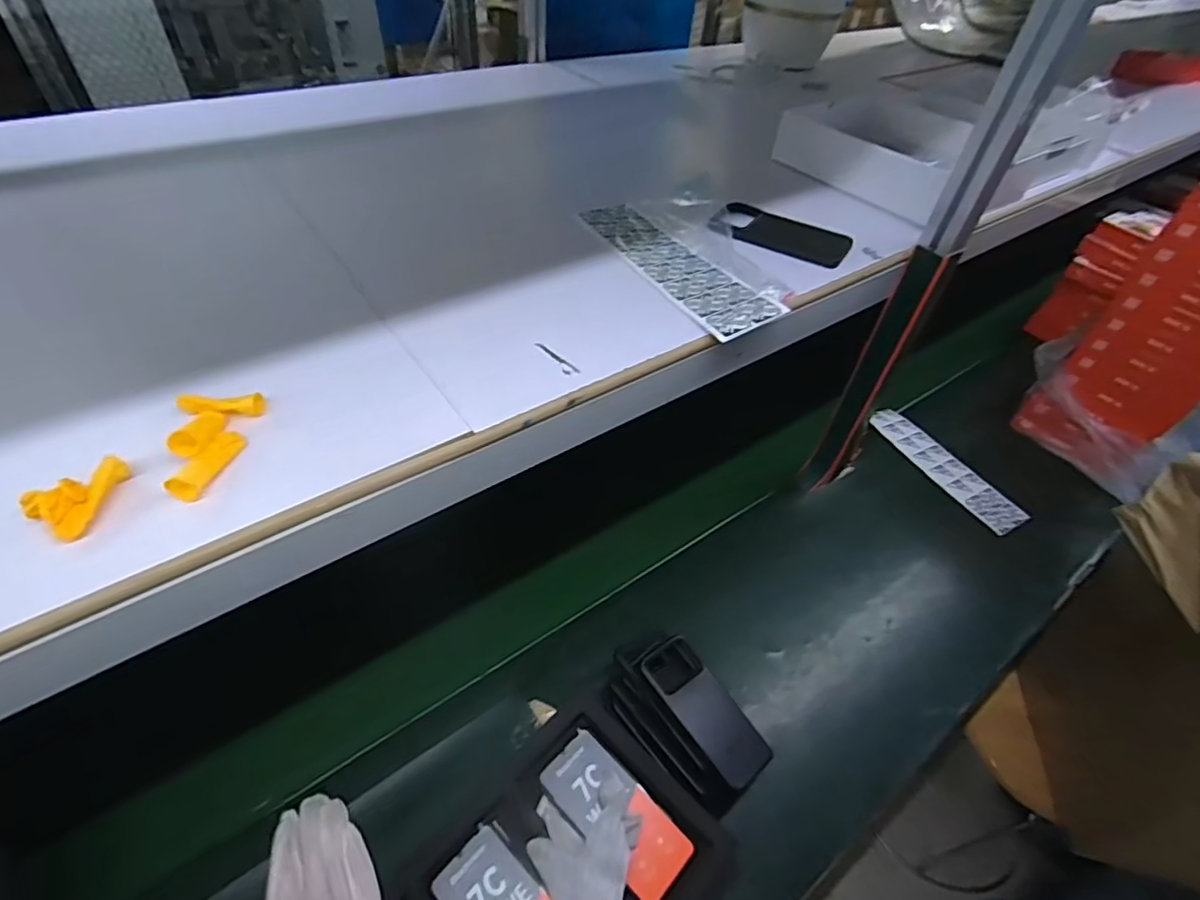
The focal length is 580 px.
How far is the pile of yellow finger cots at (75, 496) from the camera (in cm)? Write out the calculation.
Endpoints: (24, 516), (131, 468)
True size ≈ 7.4 cm
Size in the image = √((131 - 24)² + (516 - 468)²) = 117 px
Distance from the camera = focal length · true size / size in the image = 580 · 7.4 / 117 = 36.7 cm
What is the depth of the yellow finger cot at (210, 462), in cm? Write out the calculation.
Endpoints: (239, 433), (174, 498)
True size ≈ 6.3 cm
Size in the image = √((239 - 174)² + (498 - 433)²) = 92 px
Distance from the camera = focal length · true size / size in the image = 580 · 6.3 / 92 = 39.7 cm
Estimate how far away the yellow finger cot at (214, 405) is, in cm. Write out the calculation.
Endpoints: (176, 404), (267, 404)
True size ≈ 6.9 cm
Size in the image = 267 - 176 = 91 px
Distance from the camera = focal length · true size / size in the image = 580 · 6.9 / 91 = 44.0 cm
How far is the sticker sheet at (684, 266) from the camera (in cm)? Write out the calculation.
Endpoints: (581, 214), (761, 326)
True size ≈ 23.7 cm
Size in the image = √((761 - 581)² + (326 - 214)²) = 212 px
Distance from the camera = focal length · true size / size in the image = 580 · 23.7 / 212 = 64.8 cm
